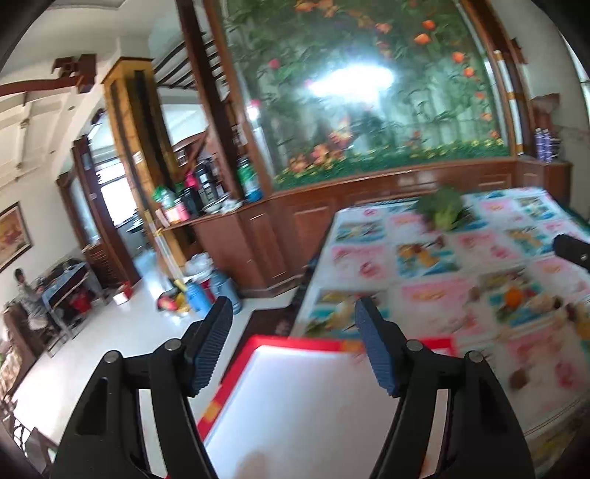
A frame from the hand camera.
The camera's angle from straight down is 66°.
